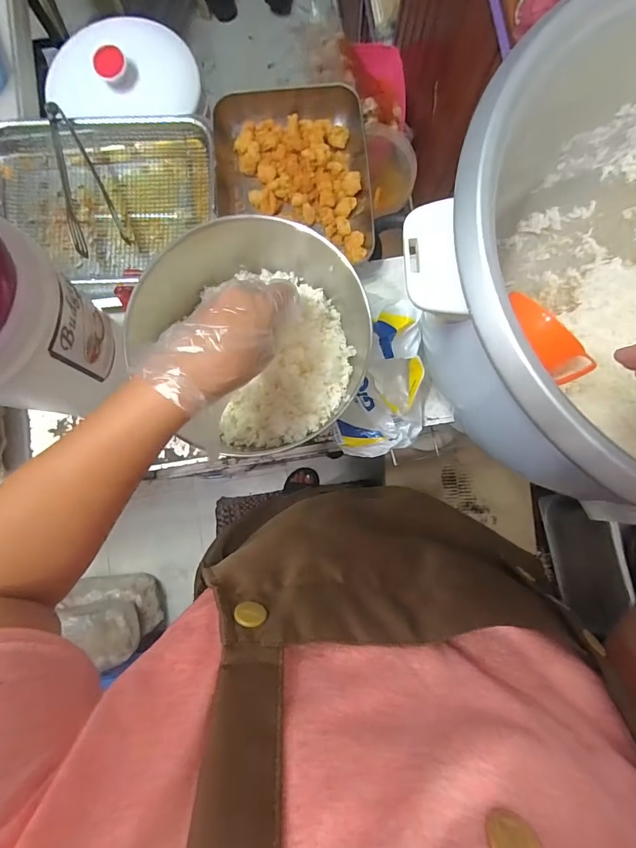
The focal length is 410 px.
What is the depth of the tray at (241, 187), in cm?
53.6
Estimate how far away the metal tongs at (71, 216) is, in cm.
51.8
